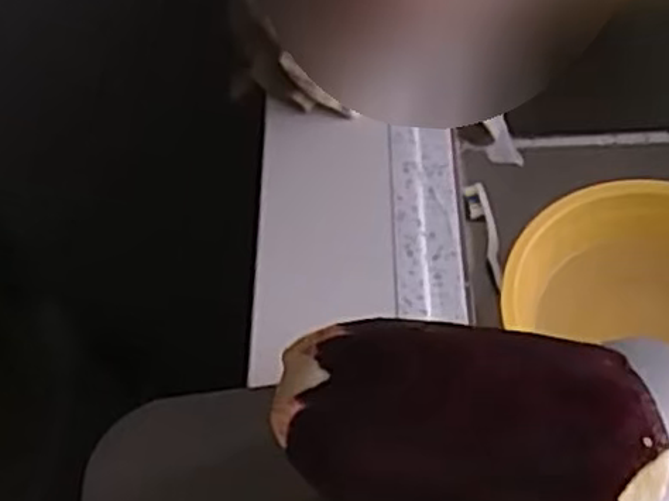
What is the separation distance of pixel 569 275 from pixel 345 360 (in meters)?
0.34

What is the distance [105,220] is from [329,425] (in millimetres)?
731

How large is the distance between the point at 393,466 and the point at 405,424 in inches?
0.75

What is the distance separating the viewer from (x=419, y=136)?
1.726 feet

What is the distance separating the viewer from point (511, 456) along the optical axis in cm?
33.5

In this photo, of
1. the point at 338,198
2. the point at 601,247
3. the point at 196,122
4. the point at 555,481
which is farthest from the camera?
the point at 196,122

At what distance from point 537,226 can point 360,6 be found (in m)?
0.25

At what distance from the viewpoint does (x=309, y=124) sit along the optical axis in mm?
555

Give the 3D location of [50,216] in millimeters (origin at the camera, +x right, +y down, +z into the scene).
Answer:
(-299, -37, 1030)

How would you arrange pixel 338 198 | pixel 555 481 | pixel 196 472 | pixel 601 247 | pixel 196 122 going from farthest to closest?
pixel 196 122 → pixel 601 247 → pixel 338 198 → pixel 196 472 → pixel 555 481

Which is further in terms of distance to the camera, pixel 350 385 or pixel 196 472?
pixel 196 472

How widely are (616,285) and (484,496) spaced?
0.34 m

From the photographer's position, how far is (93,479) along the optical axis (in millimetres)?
457

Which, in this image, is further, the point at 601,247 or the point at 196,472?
the point at 601,247

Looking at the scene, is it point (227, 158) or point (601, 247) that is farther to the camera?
point (227, 158)

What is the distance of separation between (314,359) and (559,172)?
0.45 meters

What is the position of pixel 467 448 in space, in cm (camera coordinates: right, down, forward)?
(5.1, 7.5, 34.0)

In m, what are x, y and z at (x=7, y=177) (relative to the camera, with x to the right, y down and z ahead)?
(-0.330, -0.076, 0.996)

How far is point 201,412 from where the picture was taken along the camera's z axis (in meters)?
0.45

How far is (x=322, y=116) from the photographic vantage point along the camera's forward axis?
55.1 centimetres

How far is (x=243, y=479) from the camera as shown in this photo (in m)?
0.46

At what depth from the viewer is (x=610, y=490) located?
0.32 m

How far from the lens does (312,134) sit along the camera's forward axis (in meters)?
0.56
